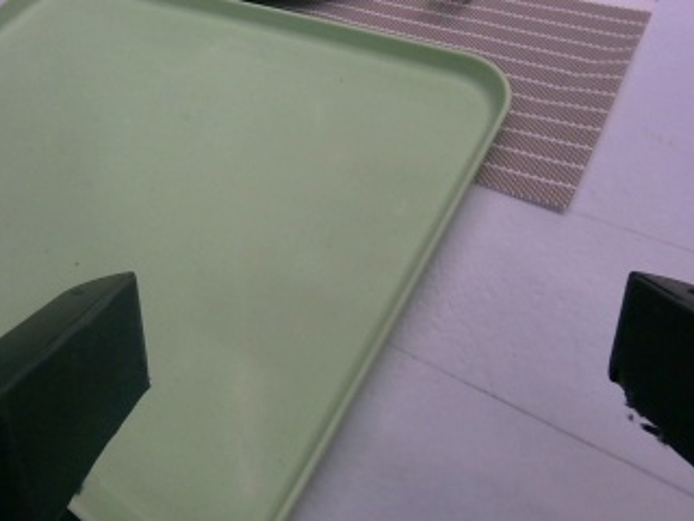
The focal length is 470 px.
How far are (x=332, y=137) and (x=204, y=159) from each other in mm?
70

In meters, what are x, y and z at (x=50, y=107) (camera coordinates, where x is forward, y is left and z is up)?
(0.294, 0.190, 0.098)

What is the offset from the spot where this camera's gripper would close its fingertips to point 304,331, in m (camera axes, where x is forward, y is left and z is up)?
(0.084, 0.023, -0.023)

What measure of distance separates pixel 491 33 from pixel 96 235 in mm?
246

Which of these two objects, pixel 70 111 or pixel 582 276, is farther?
pixel 70 111

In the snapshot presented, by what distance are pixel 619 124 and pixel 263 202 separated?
0.586 feet

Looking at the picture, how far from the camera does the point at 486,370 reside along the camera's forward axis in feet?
0.602

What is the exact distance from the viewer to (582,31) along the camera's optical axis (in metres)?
0.268

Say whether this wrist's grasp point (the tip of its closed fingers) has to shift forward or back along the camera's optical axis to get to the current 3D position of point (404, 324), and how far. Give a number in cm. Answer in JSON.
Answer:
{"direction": "forward", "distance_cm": 8.3}

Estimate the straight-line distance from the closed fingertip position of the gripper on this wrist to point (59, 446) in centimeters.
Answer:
6.9

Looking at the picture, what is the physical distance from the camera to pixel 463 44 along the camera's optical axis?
274 millimetres

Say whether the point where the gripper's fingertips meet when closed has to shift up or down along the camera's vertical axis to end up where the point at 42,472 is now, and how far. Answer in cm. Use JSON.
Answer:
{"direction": "down", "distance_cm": 2.1}

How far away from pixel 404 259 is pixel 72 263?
16.3 centimetres

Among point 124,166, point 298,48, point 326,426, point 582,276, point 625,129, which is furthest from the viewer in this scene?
point 298,48

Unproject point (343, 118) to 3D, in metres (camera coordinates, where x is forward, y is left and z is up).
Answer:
(0.253, 0.002, 0.076)

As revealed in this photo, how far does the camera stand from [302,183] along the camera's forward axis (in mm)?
236

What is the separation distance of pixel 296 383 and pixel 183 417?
1.84 inches

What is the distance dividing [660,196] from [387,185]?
12.1cm

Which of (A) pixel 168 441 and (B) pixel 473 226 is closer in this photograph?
(A) pixel 168 441

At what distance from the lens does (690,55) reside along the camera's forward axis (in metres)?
0.249

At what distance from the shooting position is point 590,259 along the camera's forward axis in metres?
0.201

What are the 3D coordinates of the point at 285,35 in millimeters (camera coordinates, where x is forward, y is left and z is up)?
(293, 39, 141)

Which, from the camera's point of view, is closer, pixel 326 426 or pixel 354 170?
pixel 326 426

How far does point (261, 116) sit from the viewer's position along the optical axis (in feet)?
0.864

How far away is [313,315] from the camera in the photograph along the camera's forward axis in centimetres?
20.0

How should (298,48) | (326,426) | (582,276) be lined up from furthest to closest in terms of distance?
1. (298,48)
2. (582,276)
3. (326,426)

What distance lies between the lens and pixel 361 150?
0.789 ft
